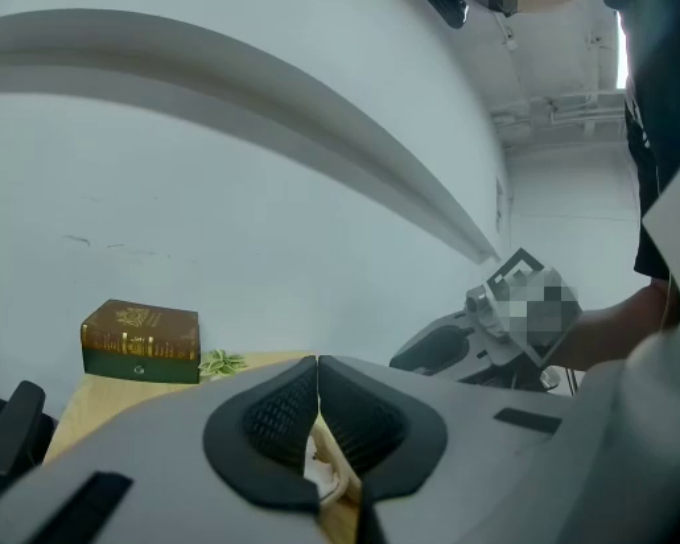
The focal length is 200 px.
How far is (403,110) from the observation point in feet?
1.939

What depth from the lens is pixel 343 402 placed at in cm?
8.7

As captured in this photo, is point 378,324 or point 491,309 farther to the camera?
point 378,324

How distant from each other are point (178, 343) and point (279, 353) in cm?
34.3

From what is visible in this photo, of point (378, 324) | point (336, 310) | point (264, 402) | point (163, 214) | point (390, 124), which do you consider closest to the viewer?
point (264, 402)

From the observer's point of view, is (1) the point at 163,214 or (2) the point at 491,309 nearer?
(2) the point at 491,309

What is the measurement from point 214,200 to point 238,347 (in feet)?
1.355

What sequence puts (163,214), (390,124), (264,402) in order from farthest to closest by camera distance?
(390,124)
(163,214)
(264,402)

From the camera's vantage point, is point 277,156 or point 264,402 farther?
point 277,156

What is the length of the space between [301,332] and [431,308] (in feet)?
3.183

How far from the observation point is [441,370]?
18.4cm

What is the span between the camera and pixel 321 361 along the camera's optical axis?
102 mm

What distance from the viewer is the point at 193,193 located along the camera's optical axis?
0.381 metres

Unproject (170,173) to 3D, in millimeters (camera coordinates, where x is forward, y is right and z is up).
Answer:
(337, -389, 231)

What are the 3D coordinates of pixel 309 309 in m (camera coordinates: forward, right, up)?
(0.654, -0.099, -0.126)

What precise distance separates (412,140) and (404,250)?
50.2 cm

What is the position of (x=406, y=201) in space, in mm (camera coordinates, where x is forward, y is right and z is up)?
(940, 330, 344)

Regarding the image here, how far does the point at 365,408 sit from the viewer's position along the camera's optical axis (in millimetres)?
76

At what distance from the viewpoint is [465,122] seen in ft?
3.417

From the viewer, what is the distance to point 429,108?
28.25 inches

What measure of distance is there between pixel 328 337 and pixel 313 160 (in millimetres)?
621

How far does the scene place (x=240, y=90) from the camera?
1.279 feet

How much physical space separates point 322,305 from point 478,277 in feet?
6.997
